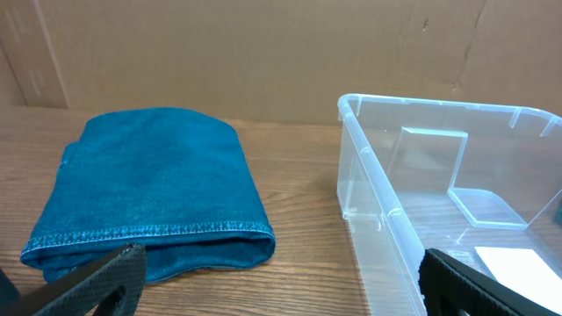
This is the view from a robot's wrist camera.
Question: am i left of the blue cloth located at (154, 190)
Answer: no

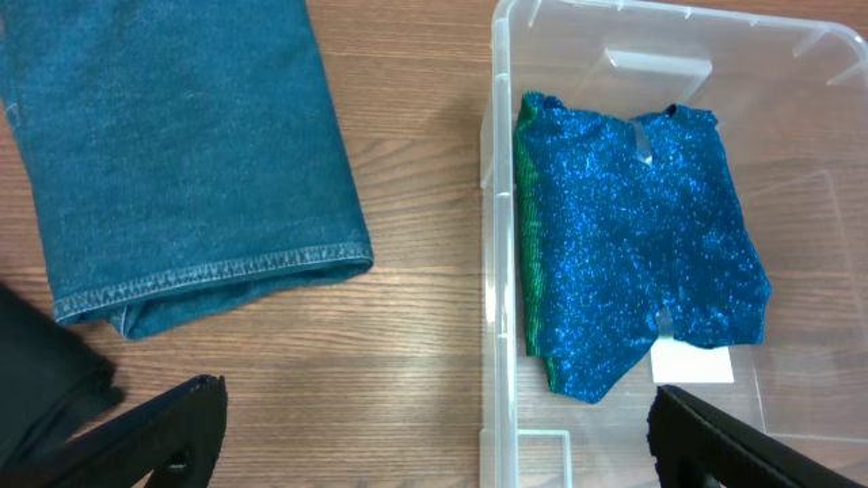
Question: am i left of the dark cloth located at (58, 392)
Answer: no

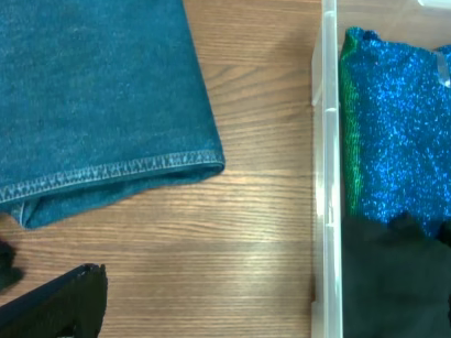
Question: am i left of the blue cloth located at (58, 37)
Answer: no

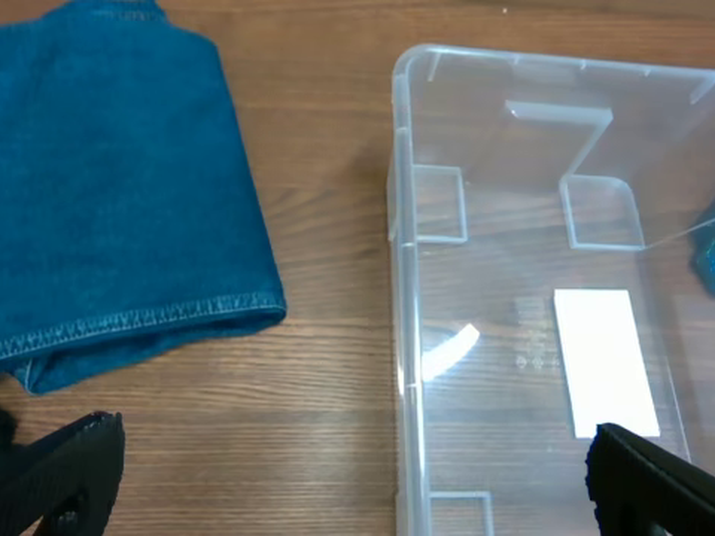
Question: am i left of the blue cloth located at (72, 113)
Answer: no

